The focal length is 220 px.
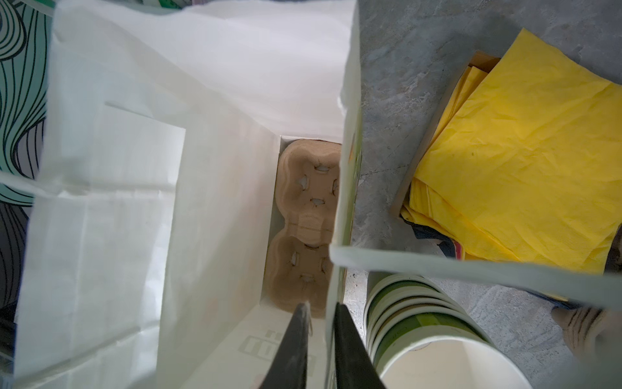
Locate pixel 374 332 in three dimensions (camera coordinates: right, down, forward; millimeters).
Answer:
(43, 97, 162)

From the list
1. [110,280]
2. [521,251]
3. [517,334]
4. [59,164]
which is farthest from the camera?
[517,334]

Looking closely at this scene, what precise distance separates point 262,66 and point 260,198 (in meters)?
0.172

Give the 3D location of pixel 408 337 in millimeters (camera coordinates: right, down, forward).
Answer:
(54, 80, 129)

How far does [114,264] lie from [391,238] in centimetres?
29.8

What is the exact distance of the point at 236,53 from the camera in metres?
0.096

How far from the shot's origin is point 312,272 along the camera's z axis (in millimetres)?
296

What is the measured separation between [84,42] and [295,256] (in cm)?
26.0

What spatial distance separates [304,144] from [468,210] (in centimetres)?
21.4

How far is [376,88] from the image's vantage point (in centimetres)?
32.5

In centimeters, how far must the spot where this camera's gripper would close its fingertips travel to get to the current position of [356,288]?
24.9

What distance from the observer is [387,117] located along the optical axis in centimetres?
32.2

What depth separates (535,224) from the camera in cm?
25.1

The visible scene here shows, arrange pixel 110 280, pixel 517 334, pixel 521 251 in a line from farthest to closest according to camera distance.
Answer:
pixel 517 334, pixel 521 251, pixel 110 280

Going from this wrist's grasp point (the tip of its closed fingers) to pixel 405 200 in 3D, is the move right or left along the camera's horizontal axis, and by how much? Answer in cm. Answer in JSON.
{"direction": "right", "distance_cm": 10.8}

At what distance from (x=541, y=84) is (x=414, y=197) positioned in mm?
184

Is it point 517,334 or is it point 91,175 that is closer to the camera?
point 91,175

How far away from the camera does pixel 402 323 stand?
0.148m

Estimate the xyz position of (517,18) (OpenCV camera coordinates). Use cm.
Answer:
(28.1, -22.6, 30.4)

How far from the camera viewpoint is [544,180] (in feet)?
0.821

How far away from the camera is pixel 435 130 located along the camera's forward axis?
275 mm

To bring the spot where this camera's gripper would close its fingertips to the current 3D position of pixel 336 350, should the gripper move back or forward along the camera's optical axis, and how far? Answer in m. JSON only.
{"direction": "back", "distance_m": 0.020}

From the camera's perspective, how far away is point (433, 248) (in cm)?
31.0

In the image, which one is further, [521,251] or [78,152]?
[521,251]

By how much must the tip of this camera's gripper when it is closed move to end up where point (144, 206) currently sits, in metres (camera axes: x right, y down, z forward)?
(-0.097, -0.043, 0.027)

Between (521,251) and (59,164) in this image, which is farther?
(521,251)

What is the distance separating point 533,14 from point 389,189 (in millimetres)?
299
